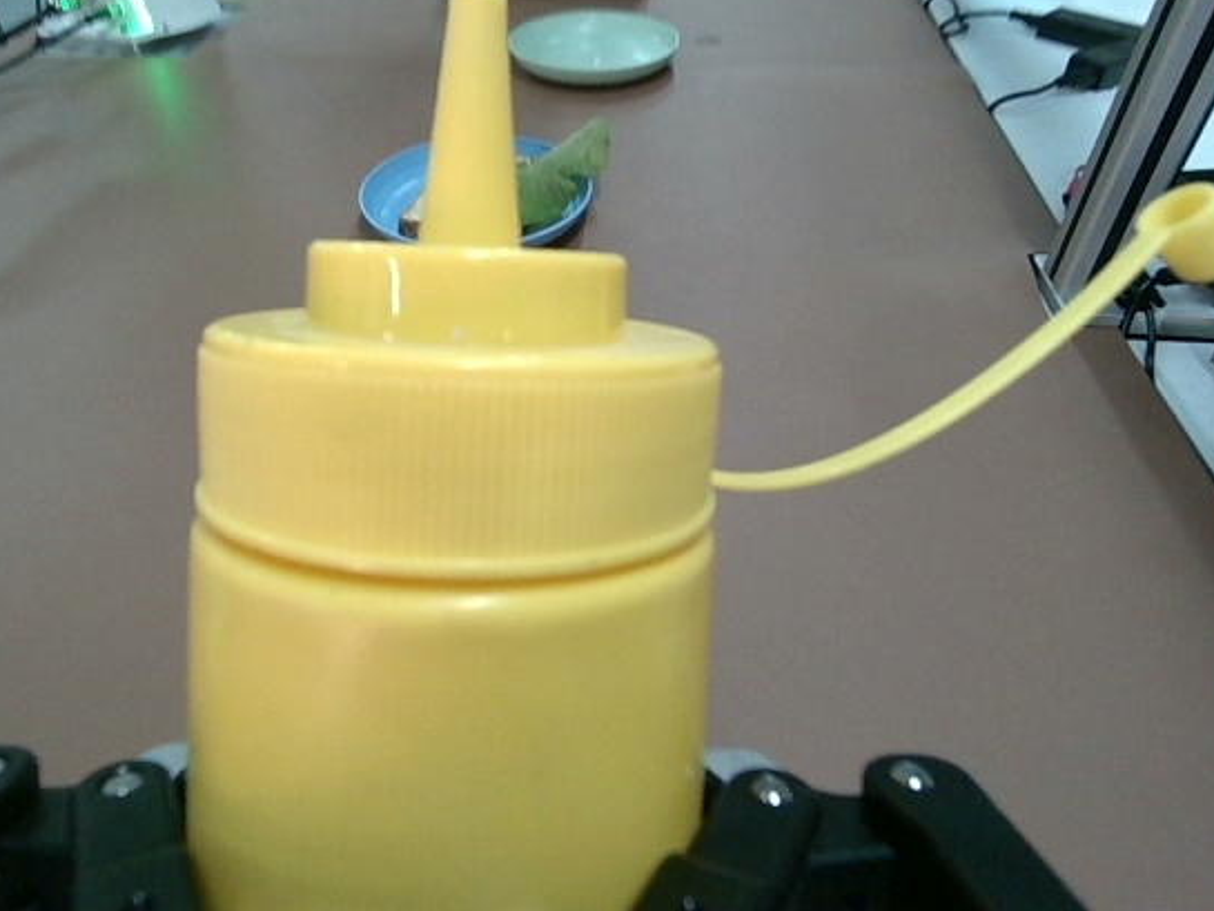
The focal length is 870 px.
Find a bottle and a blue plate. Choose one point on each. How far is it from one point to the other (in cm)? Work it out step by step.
Bottle: at (453, 544), depth ≈ 7.6 cm
Blue plate: at (388, 190), depth ≈ 75.4 cm
Gap in the image plane ≈ 21.7 cm
Depth gap = 75.4 − 7.6 = 67.8 cm
Distance = √(gap in the image plane² + depth gap²) = √(21.7² + 67.8²) = 71.2 cm
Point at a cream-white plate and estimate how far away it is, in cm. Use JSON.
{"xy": [566, 45], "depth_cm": 101.4}
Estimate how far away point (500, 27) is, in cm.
10.0
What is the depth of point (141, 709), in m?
0.402
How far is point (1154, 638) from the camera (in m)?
0.418
